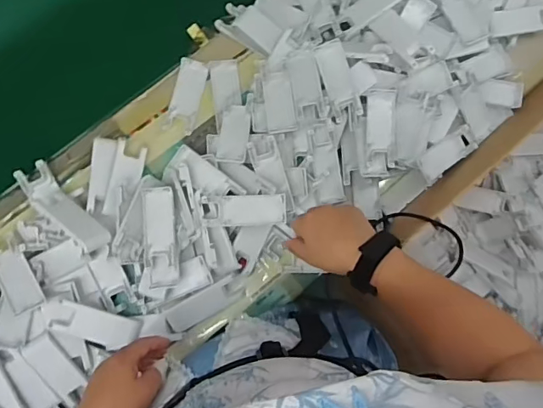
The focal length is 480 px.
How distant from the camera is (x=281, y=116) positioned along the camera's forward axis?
2.099ft

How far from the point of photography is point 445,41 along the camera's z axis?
2.169 feet

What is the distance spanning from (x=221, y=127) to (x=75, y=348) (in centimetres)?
33.7

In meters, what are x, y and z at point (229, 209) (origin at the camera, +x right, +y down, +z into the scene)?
(-0.053, 0.007, 0.614)

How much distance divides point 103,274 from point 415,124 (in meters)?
0.46

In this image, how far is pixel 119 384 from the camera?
0.47m

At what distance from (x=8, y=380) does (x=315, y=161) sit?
18.27 inches

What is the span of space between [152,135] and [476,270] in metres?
0.55

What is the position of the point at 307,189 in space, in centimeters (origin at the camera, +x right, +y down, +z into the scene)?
(4.9, -1.9, 65.1)

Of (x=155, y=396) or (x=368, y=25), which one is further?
(x=368, y=25)

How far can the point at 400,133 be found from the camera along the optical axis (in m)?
0.64

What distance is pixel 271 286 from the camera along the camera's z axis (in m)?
0.65

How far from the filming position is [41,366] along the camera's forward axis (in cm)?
59.9

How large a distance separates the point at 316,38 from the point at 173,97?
0.22 meters

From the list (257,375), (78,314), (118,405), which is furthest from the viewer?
(78,314)

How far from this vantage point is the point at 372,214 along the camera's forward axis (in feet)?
2.18

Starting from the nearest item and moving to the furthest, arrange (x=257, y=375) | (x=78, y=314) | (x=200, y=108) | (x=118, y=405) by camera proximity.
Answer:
(x=257, y=375) → (x=118, y=405) → (x=78, y=314) → (x=200, y=108)

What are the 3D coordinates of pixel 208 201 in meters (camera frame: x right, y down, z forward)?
(-0.080, -0.003, 0.613)

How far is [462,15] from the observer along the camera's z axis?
67.5 centimetres

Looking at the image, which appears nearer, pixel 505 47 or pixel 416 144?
pixel 416 144

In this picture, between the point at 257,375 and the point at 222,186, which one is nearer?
the point at 257,375

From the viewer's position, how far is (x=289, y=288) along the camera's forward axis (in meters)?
0.65

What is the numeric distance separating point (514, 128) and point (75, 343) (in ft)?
2.13
